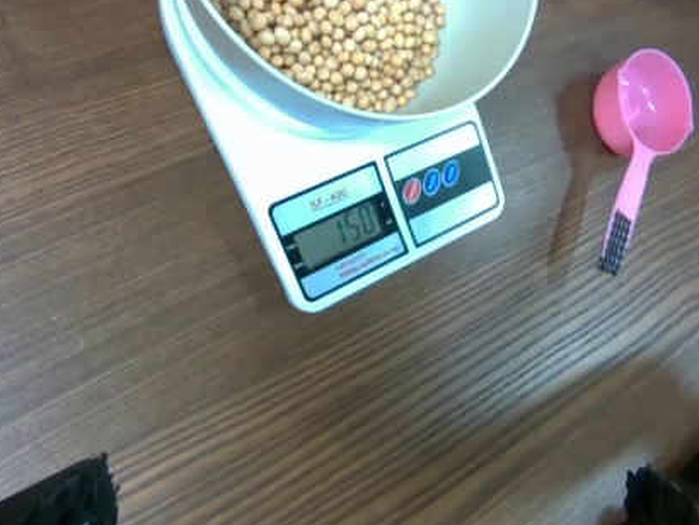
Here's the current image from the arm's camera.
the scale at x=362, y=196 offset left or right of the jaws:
0.013 m left
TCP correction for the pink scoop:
0.189 m right and 0.031 m up
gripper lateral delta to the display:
0.021 m left
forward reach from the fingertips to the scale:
0.226 m
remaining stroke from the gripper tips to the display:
0.216 m
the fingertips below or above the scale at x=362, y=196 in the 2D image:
below
